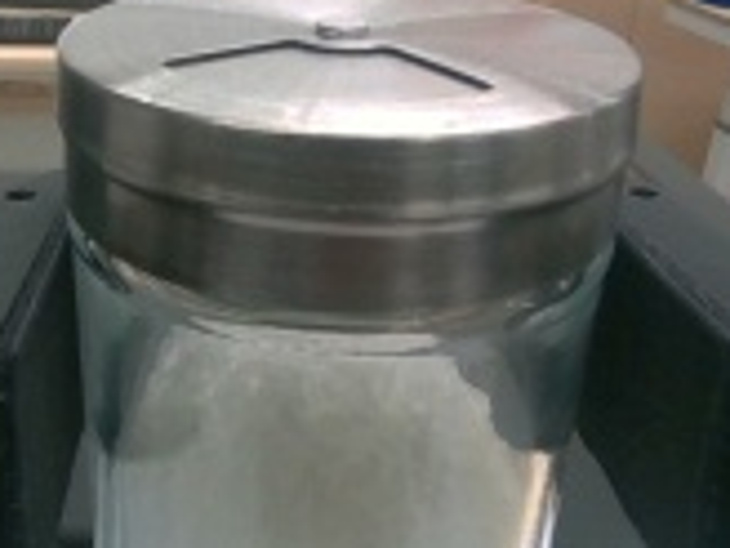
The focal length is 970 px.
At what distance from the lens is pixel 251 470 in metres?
0.079

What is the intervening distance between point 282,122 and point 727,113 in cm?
211.4

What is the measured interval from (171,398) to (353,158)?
27 millimetres

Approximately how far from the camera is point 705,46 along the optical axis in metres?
2.573

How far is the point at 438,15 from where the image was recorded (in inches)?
3.71

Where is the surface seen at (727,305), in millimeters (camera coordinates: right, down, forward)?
(28, 2, 82)

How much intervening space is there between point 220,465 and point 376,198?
0.088 ft

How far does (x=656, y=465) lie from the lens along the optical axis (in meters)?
0.090

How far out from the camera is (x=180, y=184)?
0.231 ft

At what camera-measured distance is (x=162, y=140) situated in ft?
0.229

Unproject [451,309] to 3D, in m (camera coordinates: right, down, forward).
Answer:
(0.006, 0.003, 0.075)

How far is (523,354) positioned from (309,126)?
27 mm

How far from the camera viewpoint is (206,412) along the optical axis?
7.9 cm

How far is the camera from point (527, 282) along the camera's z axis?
3.06 inches

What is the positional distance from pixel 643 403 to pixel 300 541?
33 mm

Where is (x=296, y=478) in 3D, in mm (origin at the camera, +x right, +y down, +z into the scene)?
(-6, 16, 79)

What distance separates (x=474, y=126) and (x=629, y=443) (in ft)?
0.127

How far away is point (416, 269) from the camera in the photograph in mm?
72
